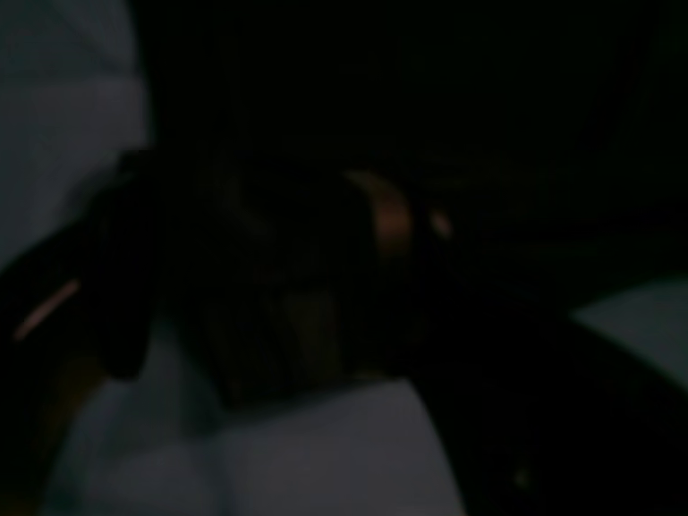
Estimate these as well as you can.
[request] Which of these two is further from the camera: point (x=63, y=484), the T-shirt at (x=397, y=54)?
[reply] T-shirt at (x=397, y=54)
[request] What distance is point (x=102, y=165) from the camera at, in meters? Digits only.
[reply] 0.158
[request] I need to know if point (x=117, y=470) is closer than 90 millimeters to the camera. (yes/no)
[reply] no
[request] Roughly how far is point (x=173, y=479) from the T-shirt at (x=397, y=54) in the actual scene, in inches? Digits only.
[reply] 6.8
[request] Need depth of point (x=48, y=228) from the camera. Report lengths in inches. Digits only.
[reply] 6.0
